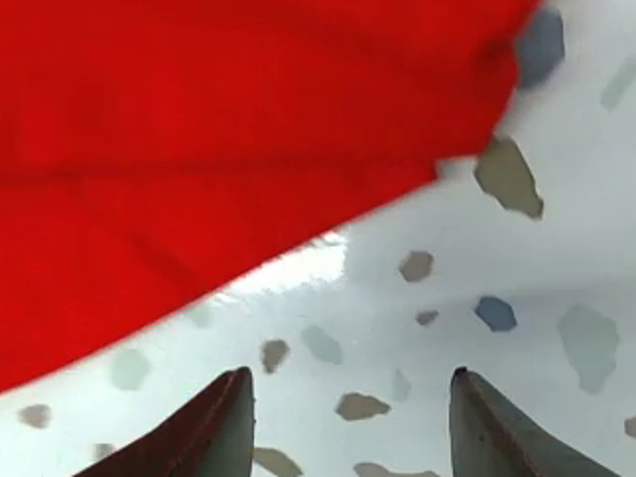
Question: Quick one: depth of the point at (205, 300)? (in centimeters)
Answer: 19.3 centimeters

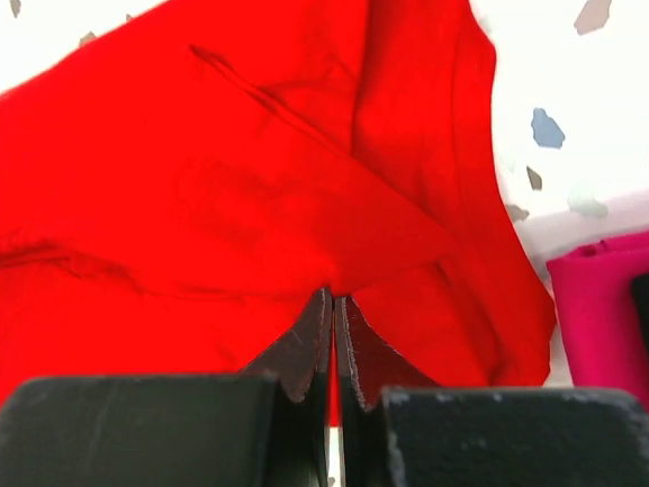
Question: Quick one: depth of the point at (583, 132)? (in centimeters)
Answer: 20.0 centimeters

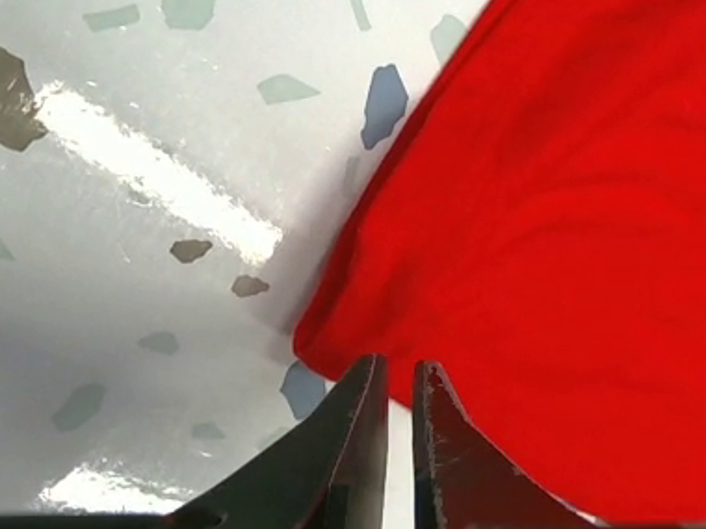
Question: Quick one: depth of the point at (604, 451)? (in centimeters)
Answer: 25.1 centimeters

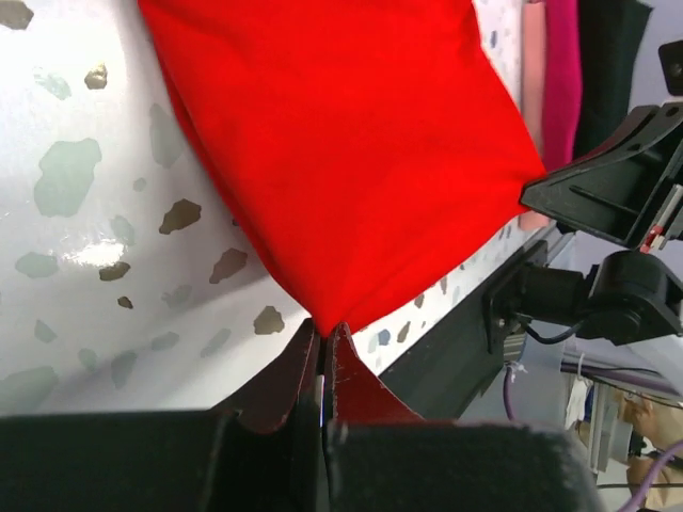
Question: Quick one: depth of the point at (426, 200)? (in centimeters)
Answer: 21.2 centimeters

